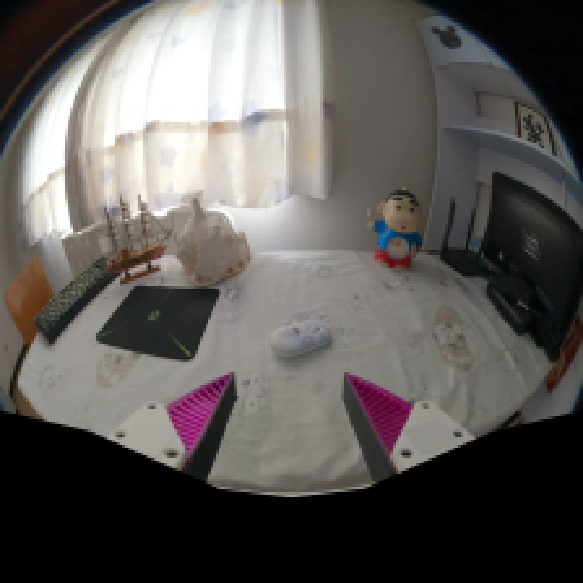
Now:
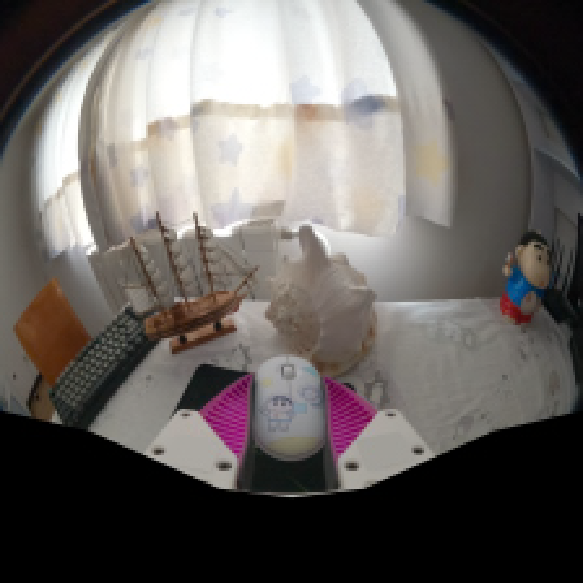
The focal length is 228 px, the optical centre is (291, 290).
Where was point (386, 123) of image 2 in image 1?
[265, 130]
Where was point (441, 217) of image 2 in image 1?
[318, 192]
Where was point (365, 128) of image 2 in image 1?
[251, 135]
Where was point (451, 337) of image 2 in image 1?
[307, 270]
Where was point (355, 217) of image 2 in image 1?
[246, 197]
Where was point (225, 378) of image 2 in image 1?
[147, 291]
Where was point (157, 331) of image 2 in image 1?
[112, 266]
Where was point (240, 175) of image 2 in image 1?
[174, 173]
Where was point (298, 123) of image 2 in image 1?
[209, 136]
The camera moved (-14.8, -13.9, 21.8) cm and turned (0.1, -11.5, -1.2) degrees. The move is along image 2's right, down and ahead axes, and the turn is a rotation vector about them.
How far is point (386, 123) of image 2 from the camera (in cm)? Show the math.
Same point in image 1: (265, 130)
Lens distortion: too large to triangulate
Depth by eye ~ 33.6 cm
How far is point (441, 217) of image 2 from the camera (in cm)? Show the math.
Same point in image 1: (318, 192)
Lens distortion: too large to triangulate
Depth by eye ~ 48.3 cm
